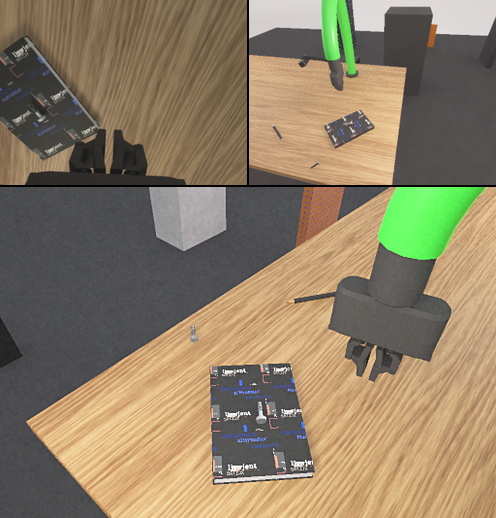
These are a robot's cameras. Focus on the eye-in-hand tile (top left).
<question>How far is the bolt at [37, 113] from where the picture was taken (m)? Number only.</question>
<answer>0.287</answer>
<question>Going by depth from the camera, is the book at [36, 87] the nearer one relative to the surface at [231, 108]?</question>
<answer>Yep</answer>
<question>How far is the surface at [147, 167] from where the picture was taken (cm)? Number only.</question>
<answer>39.9</answer>
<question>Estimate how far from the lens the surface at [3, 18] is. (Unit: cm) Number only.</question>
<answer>24.4</answer>
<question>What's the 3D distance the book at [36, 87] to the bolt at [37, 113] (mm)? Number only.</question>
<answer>44</answer>
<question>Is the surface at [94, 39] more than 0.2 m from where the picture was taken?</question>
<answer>Yep</answer>
